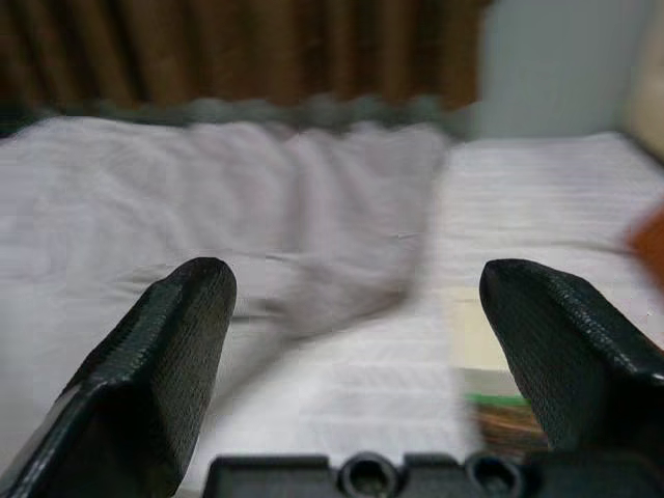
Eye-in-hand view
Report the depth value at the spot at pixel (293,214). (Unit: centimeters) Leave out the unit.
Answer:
75.5
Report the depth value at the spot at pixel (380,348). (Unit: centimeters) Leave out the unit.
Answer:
49.7
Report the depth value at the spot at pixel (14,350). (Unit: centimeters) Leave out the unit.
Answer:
43.9
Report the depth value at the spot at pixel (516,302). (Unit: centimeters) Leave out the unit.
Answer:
8.7
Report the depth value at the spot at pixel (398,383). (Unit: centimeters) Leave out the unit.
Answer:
45.3
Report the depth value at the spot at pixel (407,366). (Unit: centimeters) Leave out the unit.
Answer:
47.1
